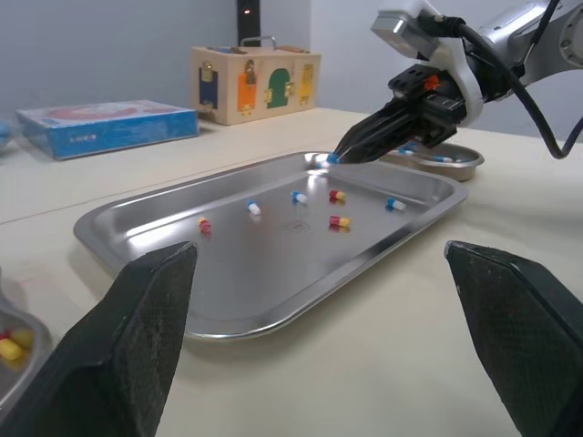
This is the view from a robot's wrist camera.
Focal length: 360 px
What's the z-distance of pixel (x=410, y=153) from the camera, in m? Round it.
0.47
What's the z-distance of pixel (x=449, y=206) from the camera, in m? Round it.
0.30
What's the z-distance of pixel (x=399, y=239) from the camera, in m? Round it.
0.25
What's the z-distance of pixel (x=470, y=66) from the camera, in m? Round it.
0.27
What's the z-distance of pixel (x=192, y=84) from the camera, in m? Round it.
0.76
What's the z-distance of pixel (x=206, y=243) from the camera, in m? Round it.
0.30
